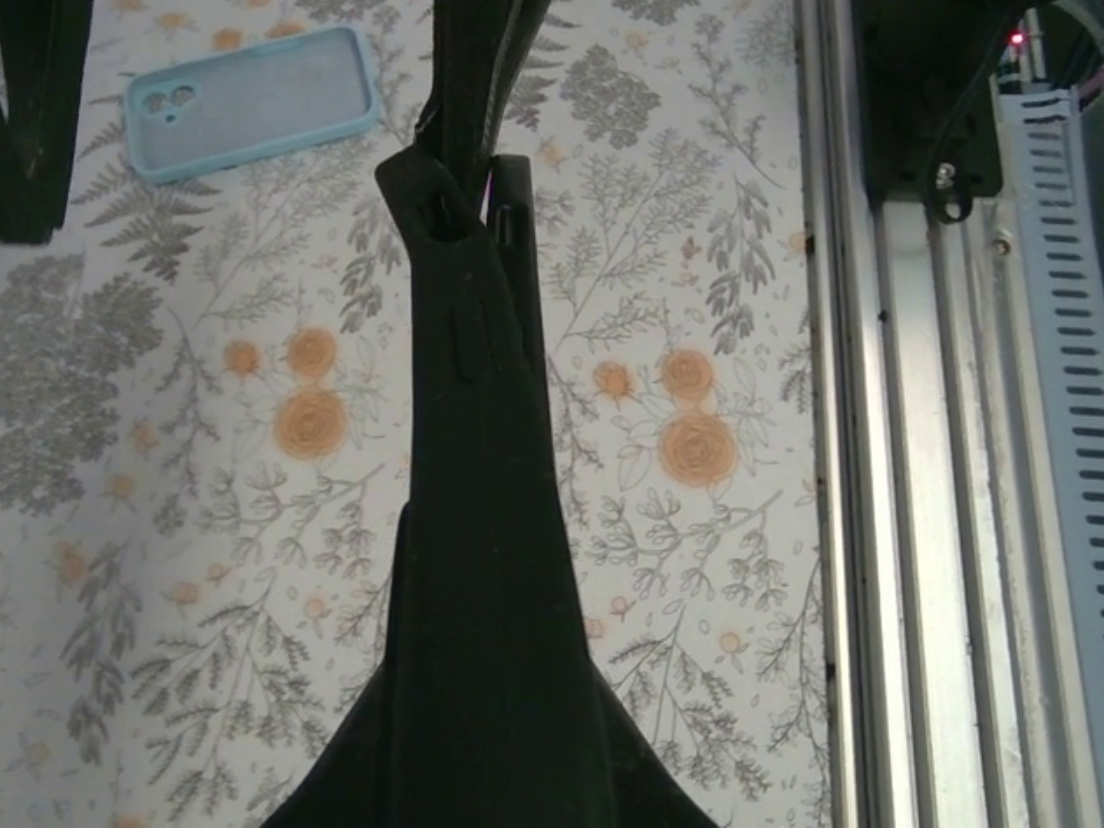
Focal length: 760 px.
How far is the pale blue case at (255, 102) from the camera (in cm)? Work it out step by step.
Real size ~ 15.7 cm
Endpoints: (126, 136), (373, 72)
Apparent size = sqrt((373 - 126)**2 + (136 - 72)**2) = 255 px
Depth = focal length * real size / apparent size = 760 * 15.7 / 255 = 46.8 cm
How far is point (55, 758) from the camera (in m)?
0.363
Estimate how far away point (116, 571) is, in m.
0.387
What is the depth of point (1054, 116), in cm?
43.2
